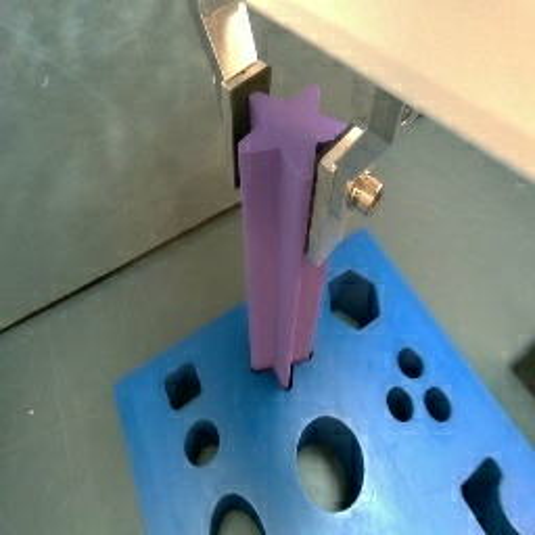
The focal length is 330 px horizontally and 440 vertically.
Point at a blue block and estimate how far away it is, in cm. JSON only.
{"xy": [425, 446], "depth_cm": 21.7}
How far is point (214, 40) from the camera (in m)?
0.125
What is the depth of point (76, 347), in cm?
30.0
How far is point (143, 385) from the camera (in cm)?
23.4
